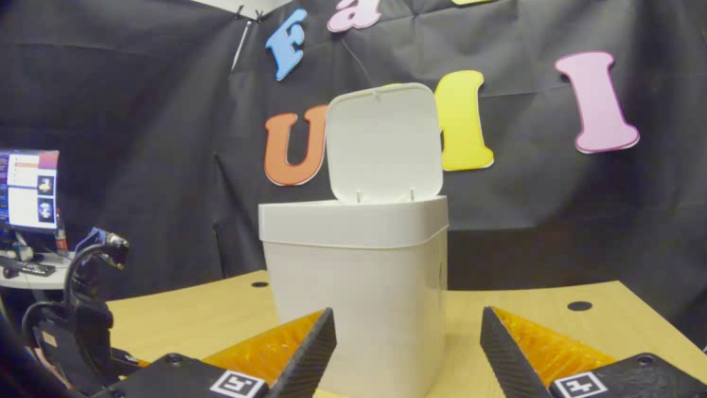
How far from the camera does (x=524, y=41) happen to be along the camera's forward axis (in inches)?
24.14

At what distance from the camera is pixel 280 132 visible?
1095mm

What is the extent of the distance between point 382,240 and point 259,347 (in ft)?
0.60

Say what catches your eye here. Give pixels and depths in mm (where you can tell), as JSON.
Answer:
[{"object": "monitor", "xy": [21, 188]}, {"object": "bin", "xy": [362, 294], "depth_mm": 286}]

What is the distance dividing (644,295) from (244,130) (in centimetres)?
152.4

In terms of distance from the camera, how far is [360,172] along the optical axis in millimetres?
483

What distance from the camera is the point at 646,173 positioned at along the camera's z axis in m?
0.44

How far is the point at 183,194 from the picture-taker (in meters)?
1.14

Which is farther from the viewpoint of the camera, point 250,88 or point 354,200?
point 250,88

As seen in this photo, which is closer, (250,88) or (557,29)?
(557,29)

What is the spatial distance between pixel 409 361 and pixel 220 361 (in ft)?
0.86

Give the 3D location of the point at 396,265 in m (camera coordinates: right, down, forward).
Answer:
(0.039, 0.072, 0.278)

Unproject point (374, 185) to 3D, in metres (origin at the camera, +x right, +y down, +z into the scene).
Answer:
(0.033, -0.024, 0.474)

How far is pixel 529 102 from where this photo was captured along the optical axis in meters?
0.61

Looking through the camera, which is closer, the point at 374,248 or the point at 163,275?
the point at 374,248

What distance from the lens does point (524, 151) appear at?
0.63 meters

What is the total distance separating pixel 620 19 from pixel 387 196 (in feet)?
2.69

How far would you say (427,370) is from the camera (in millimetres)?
316
